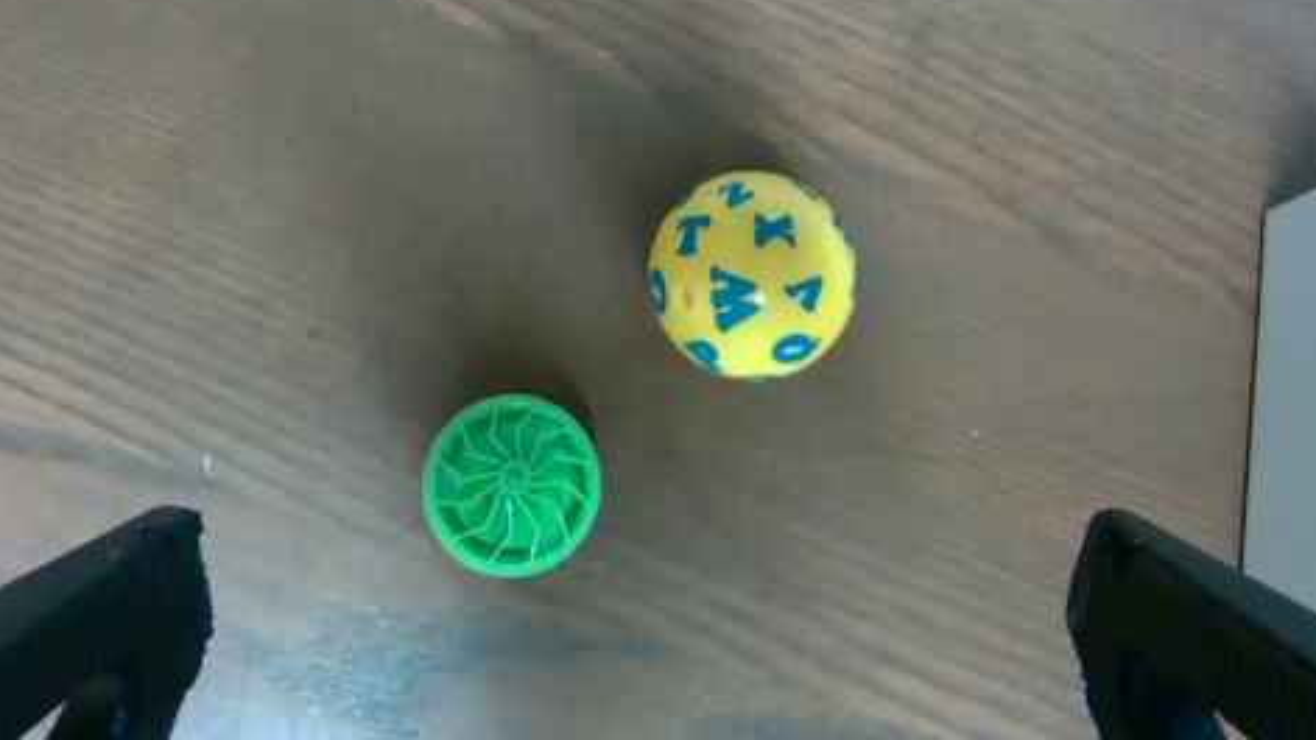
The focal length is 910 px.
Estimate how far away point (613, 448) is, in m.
0.296
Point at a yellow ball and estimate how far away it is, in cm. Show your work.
Location: (752, 252)
Edges: (751, 171), (751, 378)
Apparent size = 378 - 171 = 207 px
Physical size ~ 6.2 cm
Distance from the camera = focal length * physical size / apparent size = 910 * 6.2 / 207 = 27.3 cm
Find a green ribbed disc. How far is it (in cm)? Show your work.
Location: (512, 476)
Edges: (447, 550), (576, 422)
Apparent size = sqrt((576 - 447)**2 + (550 - 422)**2) = 182 px
Physical size ~ 5.1 cm
Distance from the camera = focal length * physical size / apparent size = 910 * 5.1 / 182 = 25.5 cm
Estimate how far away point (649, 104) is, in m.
0.343
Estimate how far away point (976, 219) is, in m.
0.349
